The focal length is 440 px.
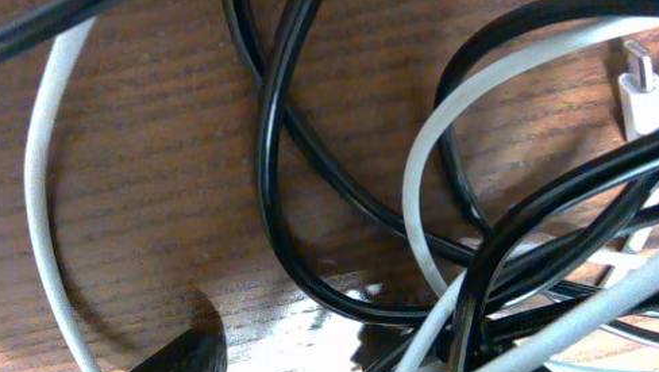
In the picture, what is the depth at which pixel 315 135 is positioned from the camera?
0.262 feet

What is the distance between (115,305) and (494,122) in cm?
8.4

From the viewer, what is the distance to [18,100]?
0.07m

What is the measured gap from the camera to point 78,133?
0.08m

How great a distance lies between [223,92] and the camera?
0.08 meters

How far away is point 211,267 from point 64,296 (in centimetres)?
2.9

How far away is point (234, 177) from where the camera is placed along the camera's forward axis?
83 millimetres

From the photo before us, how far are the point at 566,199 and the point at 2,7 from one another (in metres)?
0.09

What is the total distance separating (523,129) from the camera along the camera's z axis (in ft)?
0.28

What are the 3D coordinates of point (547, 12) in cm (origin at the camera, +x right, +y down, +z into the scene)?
(3.6, -2.8, 7.1)

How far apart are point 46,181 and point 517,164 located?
0.294ft

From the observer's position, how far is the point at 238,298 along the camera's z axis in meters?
0.09

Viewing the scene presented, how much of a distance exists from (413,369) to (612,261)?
51mm

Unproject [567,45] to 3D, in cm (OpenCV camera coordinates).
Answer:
(4.1, -2.4, 7.4)

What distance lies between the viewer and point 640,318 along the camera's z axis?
0.342 ft

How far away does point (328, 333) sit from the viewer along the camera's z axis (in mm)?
96

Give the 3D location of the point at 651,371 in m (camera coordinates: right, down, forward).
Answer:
(0.086, 0.050, 0.112)

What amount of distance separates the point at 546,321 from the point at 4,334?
0.350ft

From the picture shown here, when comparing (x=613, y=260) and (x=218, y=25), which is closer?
(x=218, y=25)
